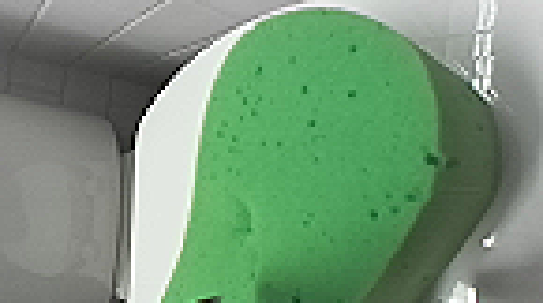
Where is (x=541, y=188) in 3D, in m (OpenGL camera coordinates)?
(0.097, -0.013, -0.118)

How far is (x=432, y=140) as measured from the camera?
8.9 centimetres

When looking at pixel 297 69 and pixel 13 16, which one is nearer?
pixel 297 69

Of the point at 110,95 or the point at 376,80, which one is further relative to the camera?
the point at 110,95

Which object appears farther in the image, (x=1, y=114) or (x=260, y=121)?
(x=1, y=114)

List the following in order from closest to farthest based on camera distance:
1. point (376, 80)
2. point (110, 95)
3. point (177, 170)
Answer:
point (376, 80), point (177, 170), point (110, 95)

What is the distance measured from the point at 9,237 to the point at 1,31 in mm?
265

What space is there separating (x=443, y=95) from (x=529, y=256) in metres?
0.074

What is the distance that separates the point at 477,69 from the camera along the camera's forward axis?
5.30 inches

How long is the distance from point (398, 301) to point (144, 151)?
0.979 ft

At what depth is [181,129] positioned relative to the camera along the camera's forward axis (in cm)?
30.3

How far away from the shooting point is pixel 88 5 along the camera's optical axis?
34.0cm

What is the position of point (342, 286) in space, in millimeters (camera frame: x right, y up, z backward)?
(23, -43, -104)

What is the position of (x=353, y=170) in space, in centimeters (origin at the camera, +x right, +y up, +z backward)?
(2.6, -0.6, -10.4)

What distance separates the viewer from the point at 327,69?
0.115 meters

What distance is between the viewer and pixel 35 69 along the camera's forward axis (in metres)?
0.510

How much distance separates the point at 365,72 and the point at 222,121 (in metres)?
0.071

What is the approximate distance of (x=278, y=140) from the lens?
0.420ft

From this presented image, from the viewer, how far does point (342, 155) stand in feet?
0.353

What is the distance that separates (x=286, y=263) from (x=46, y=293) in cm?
42.1

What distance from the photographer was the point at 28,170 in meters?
0.384

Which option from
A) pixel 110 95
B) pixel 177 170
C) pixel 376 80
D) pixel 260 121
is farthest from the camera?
pixel 110 95

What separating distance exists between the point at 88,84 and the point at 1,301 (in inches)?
13.56
